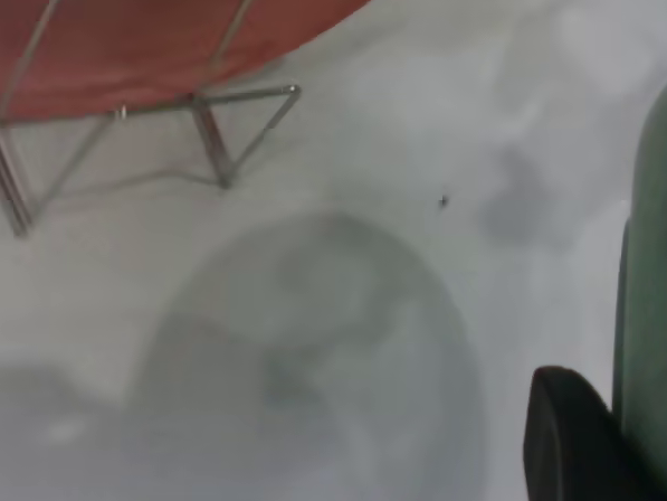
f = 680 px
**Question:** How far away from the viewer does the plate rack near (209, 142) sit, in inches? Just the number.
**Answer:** 9.2

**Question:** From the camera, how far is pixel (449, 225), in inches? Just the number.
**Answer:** 10.7

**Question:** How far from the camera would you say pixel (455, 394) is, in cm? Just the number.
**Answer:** 26.0

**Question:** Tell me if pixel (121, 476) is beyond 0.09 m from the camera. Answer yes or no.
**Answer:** yes

